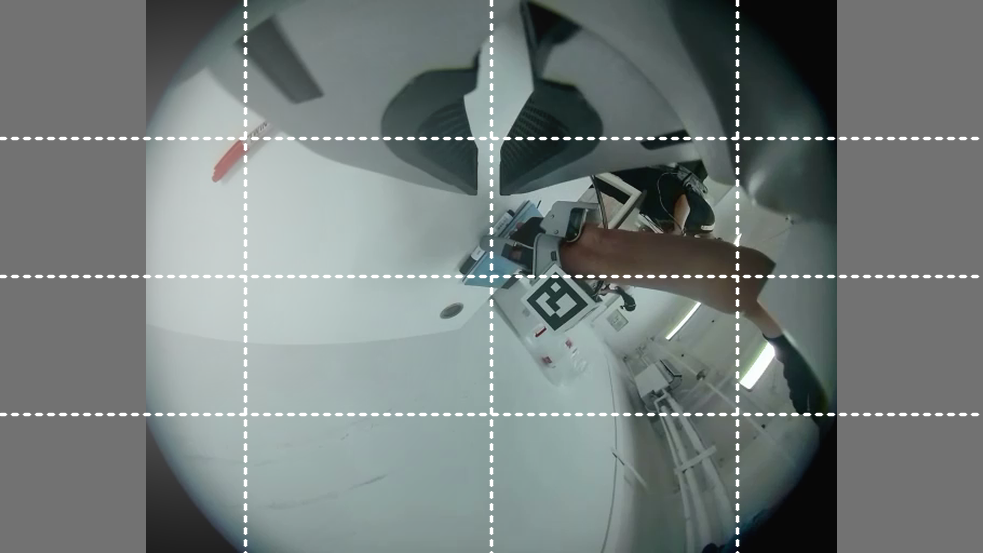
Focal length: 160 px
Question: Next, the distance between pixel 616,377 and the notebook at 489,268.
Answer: ~3.454 meters

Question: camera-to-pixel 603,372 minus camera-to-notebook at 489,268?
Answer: ~1.634 meters

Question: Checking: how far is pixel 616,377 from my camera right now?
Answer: ~2.207 meters

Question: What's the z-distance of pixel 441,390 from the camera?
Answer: ~0.527 meters

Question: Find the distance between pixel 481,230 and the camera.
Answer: ~0.274 meters

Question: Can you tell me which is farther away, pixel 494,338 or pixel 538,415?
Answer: pixel 494,338

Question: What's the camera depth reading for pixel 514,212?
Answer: ~0.283 meters

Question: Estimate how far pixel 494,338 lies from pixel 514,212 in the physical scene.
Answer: ~0.899 meters

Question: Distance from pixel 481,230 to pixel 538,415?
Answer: ~0.989 meters

